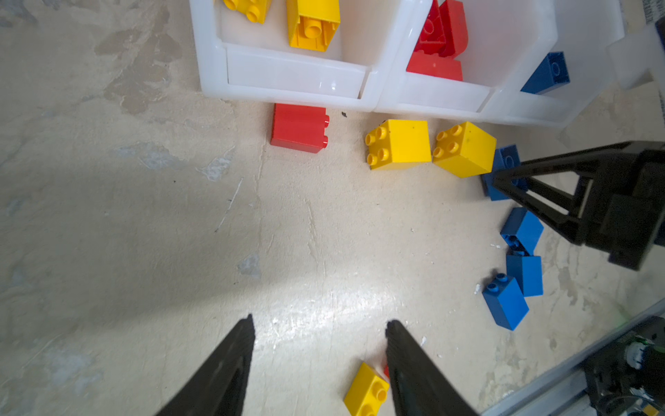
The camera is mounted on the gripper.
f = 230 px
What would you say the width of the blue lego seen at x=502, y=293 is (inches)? Probably around 1.4 inches.
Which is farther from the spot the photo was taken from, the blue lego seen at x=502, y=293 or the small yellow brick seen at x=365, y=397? The blue lego is the more distant one.
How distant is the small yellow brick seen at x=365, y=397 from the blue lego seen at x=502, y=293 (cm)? Around 16.0 centimetres, point to point.
